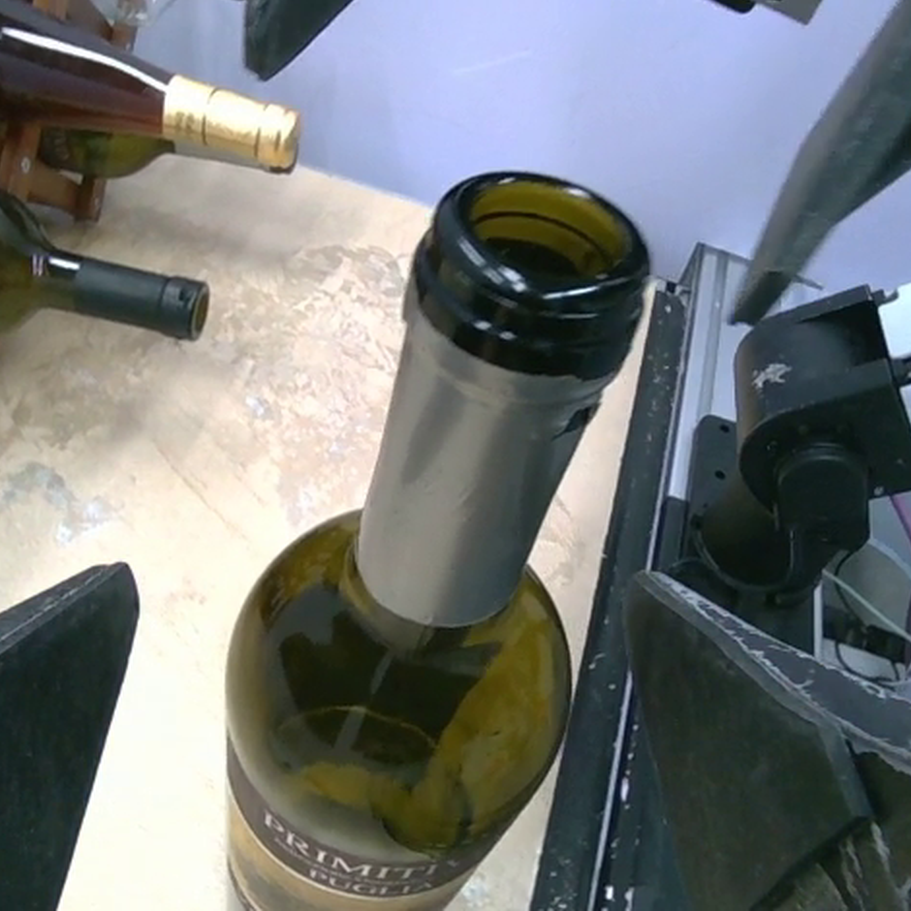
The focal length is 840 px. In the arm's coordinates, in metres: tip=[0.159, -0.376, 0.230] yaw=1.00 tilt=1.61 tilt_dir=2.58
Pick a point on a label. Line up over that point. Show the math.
Label: at (338, 871)
Going straight down, the gripper lands at: (378, 587)
Error right in the picture ≈ -0.001 m
Error up in the picture ≈ -0.029 m
Picture right, in the arm's axes = (cos(yaw), sin(yaw)) = (cos(1.00), sin(1.00)) = (0.540, 0.841)
Picture up, in the arm's axes = (-sin(yaw), cos(yaw)) = (-0.841, 0.540)
Move = error right × picture right + error up × picture up = -0.001 × (0.540, 0.841) + (-0.029) × (-0.841, 0.540) = (0.024, -0.017) m
New position = tip + move = (0.159, -0.376) + (0.024, -0.017) = (0.183, -0.393) m
Distance to move = √(0.024² + (-0.017)²) = 0.029 m
Lined up before moving (within 0.02 m)? 0.029 ≥ 0.02, so no
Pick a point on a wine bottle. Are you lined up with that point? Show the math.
Wine bottle: at (35, 68)
Going straight down, the gripper lands at: (378, 587)
Error right in the picture ≈ -0.167 m
Error up in the picture ≈ 0.314 m
Picture right, in the arm's axes = (cos(yaw), sin(yaw)) = (cos(1.00), sin(1.00)) = (0.540, 0.841)
Picture up, in the arm's axes = (-sin(yaw), cos(yaw)) = (-0.841, 0.540)
Move = error right × picture right + error up × picture up = -0.167 × (0.540, 0.841) + 0.314 × (-0.841, 0.540) = (-0.354, 0.029) m
New position = tip + move = (0.159, -0.376) + (-0.354, 0.029) = (-0.195, -0.347) m
Distance to move = √((-0.354)² + 0.029²) = 0.355 m
Lined up (within 0.02 m)? 0.355 ≥ 0.02, so no
